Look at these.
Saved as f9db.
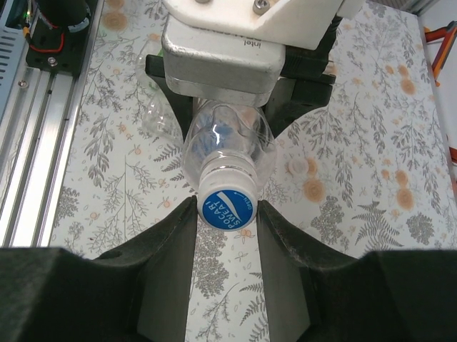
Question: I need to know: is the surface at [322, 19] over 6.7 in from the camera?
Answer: no

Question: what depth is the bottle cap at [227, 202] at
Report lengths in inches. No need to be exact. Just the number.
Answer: 5

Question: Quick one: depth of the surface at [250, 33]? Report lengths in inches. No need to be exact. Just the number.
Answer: 4

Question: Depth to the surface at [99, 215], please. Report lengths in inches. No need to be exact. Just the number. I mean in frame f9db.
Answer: 15

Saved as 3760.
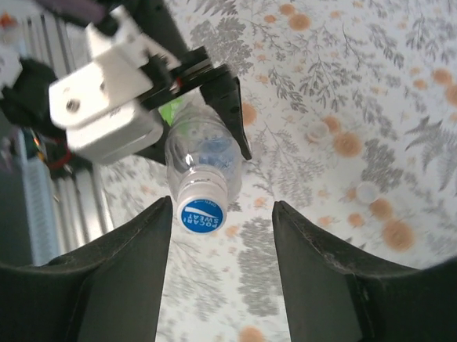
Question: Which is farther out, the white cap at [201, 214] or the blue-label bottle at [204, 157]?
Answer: blue-label bottle

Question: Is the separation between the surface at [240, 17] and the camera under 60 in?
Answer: yes

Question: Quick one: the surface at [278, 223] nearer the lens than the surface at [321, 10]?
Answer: yes

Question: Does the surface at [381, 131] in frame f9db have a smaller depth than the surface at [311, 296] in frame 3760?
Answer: no

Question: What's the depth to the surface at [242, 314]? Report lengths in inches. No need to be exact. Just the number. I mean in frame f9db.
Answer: 15

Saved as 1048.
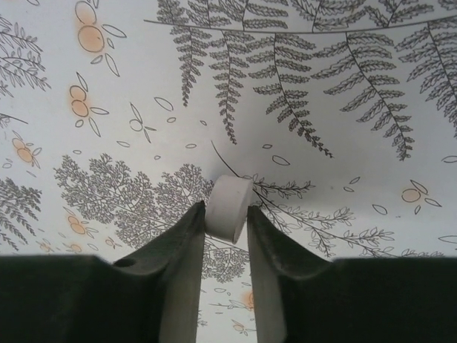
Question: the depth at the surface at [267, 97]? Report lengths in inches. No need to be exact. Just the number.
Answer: 5

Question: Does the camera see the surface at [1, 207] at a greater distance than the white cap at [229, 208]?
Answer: yes

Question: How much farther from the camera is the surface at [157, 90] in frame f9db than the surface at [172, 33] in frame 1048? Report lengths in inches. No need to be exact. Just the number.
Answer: 13

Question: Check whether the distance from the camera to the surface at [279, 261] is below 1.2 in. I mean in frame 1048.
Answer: no

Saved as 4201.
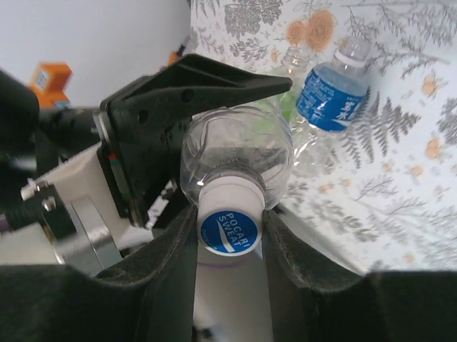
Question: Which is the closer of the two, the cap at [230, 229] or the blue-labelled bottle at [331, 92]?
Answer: cap

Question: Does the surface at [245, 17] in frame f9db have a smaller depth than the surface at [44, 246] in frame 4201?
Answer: yes

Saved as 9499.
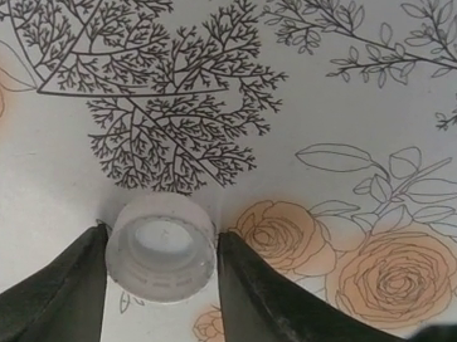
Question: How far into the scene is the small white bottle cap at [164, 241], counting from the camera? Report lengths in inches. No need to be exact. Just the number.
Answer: 6

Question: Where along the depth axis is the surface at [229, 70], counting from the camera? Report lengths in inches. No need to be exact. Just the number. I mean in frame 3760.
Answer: 7

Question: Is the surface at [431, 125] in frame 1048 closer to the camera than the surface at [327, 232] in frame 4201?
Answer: yes

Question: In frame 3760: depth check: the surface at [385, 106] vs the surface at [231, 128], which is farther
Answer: surface at [385, 106]

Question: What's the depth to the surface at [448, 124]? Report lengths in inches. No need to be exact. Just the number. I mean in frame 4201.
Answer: 11

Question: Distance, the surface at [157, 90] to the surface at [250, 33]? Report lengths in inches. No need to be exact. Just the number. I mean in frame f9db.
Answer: 15

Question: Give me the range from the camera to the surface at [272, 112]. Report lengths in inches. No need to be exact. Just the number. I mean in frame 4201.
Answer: 8

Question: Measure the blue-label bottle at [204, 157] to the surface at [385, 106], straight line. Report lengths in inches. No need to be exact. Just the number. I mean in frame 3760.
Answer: 16

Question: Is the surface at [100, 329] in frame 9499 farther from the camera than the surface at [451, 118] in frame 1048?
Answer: yes

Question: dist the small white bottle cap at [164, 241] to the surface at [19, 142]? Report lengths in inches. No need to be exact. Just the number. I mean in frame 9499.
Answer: 2

